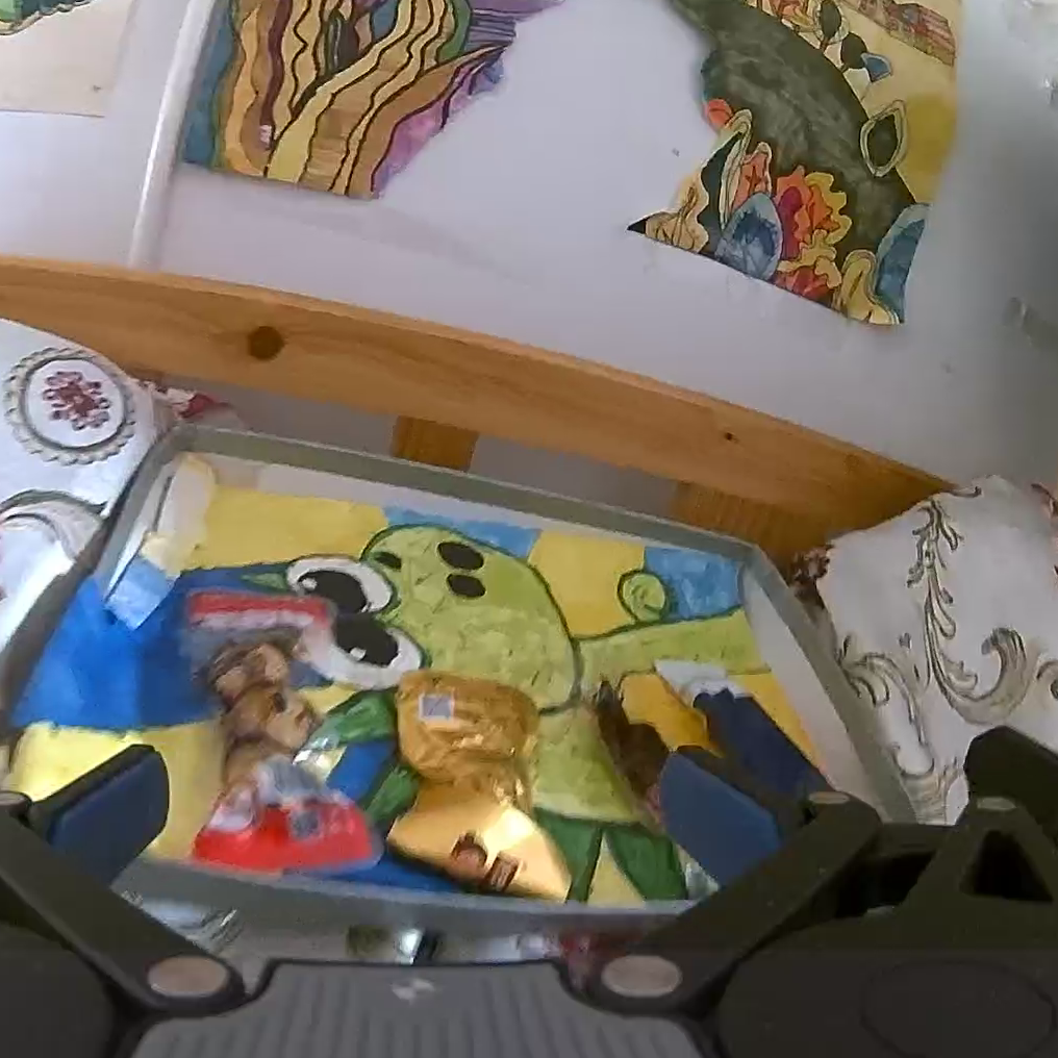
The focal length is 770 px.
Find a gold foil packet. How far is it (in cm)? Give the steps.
Pixel: (463, 732)
Endpoints: (397, 723), (533, 748)
Size in pixels = sqrt((533 - 397)^2 + (748 - 723)^2) = 138 px
Real size: about 5.5 cm
Depth = focal length * real size / size in pixels = 770 * 5.5 / 138 = 30.7 cm
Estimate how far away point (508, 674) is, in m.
0.35
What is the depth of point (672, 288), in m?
0.48
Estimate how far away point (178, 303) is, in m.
0.39
